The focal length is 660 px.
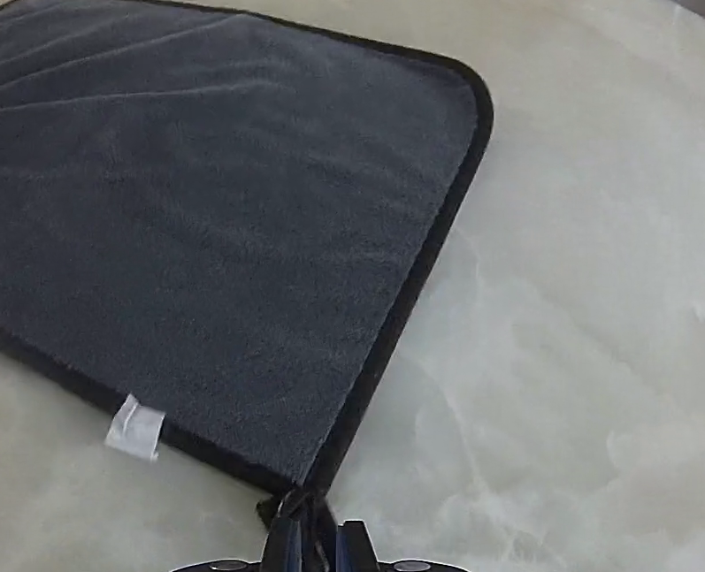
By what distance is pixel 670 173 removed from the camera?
38.0 cm

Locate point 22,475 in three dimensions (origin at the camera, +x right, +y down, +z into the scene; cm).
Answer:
(-12.4, 6.8, 21.9)

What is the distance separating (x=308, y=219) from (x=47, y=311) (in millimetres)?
125

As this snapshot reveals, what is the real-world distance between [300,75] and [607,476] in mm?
274

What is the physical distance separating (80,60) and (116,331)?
8.12 inches

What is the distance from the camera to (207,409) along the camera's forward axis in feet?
0.801

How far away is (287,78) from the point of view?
375 millimetres

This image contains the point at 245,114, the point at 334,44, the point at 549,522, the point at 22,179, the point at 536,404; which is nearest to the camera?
the point at 549,522

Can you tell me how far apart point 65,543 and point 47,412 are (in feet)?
0.181

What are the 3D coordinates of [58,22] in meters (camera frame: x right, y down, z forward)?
(-0.197, -0.190, 0.401)

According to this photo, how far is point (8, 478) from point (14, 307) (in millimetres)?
79

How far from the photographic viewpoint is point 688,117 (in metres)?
0.429

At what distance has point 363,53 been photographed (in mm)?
402

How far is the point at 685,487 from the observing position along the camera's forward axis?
248mm

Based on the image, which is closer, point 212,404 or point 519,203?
point 212,404

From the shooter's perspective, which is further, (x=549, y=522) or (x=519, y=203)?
(x=519, y=203)

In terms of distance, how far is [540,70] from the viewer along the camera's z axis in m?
0.429

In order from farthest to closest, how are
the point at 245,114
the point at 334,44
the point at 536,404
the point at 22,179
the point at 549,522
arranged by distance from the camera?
the point at 334,44 → the point at 245,114 → the point at 22,179 → the point at 536,404 → the point at 549,522

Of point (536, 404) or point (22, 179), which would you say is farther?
point (22, 179)

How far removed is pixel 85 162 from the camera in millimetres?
315

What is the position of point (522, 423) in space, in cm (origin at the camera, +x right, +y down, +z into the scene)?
(6.9, 5.4, 25.8)

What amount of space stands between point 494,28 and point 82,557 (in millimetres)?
432

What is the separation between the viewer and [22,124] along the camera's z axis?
1.081 feet
